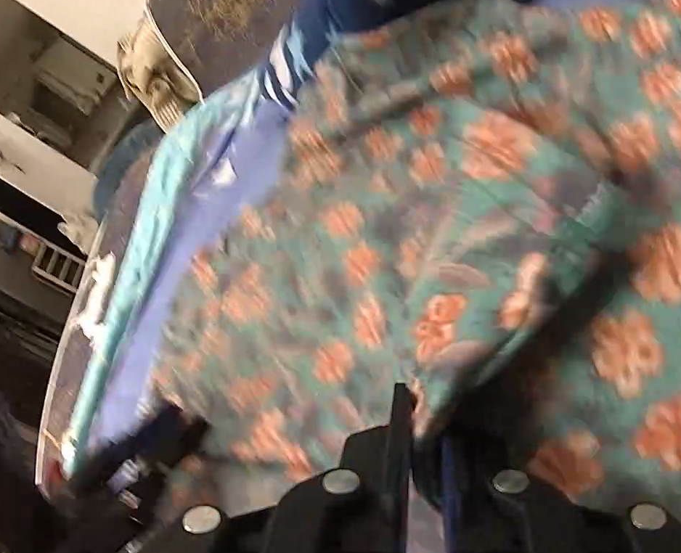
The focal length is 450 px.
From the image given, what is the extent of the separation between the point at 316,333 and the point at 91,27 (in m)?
1.917

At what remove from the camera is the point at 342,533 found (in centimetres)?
7.0

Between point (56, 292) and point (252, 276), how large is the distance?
448.7cm

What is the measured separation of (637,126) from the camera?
0.388 ft

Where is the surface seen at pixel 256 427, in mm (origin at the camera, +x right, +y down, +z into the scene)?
(-43, 72, 206)

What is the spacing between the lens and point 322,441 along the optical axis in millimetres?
165

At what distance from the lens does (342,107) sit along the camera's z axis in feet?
0.779

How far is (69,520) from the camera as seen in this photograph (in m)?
0.168

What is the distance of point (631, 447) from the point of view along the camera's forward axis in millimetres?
83

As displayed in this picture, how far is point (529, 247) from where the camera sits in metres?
0.108

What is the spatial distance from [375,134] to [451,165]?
6.6 cm

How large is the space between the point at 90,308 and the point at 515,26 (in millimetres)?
889

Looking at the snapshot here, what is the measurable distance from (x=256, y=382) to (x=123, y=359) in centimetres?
45.4

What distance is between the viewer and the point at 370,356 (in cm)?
16.7

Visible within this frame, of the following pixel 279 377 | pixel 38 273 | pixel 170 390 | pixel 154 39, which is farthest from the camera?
pixel 38 273

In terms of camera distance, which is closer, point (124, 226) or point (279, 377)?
point (279, 377)

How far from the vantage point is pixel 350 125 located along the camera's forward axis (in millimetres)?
236

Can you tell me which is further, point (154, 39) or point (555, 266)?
point (154, 39)

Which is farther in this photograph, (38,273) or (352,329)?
(38,273)

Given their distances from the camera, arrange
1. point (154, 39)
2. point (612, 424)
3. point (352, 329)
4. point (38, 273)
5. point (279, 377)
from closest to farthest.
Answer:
point (612, 424) → point (352, 329) → point (279, 377) → point (154, 39) → point (38, 273)

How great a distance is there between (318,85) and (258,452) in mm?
215

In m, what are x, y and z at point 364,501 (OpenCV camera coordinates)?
(0.003, 0.043, 0.077)

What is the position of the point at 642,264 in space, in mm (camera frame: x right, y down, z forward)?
(81, -3, 101)
